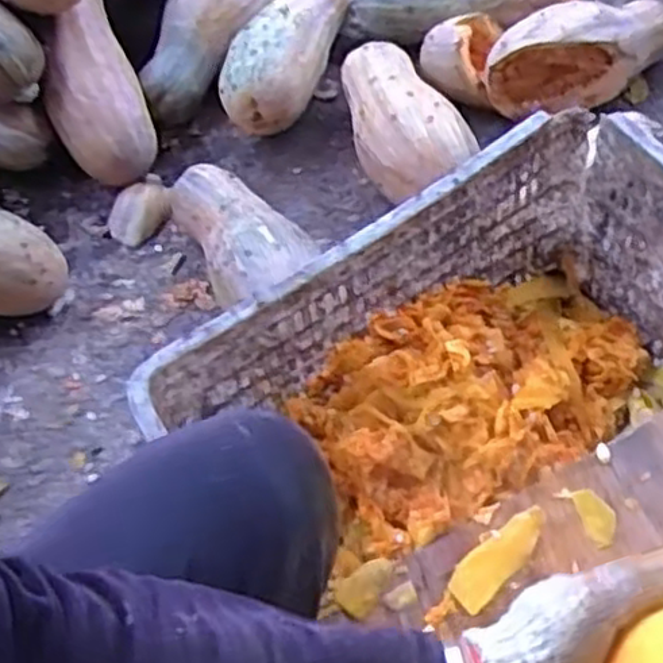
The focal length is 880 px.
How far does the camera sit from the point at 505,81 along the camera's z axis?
1.122 m

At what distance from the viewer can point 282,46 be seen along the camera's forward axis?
1.079 m

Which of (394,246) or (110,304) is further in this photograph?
(110,304)

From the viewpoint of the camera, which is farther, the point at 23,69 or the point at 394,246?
the point at 23,69

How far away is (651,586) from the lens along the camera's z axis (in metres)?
0.404

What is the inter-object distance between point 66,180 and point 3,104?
11.4 centimetres

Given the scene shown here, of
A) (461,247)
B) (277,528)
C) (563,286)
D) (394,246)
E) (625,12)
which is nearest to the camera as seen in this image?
(277,528)

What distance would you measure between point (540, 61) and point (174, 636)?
3.033 ft

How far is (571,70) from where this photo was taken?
3.633ft

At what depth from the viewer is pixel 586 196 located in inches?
35.64

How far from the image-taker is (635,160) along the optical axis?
0.801m

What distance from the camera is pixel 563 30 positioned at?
1.032m

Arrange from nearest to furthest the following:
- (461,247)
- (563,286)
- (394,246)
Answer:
1. (394,246)
2. (461,247)
3. (563,286)

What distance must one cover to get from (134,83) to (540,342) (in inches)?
23.50

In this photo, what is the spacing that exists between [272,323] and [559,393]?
11.39 inches

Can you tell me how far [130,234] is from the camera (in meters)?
1.110

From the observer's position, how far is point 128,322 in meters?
1.054

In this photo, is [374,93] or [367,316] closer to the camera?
[367,316]

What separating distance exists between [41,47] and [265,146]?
0.955 ft

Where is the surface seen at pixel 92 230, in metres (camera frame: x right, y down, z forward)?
(-0.297, -0.128, 1.122)

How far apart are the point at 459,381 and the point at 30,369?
50.1 cm

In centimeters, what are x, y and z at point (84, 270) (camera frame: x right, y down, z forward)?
(-29.8, -7.5, 109.3)

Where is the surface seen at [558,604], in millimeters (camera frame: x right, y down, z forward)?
(104, 124, 402)
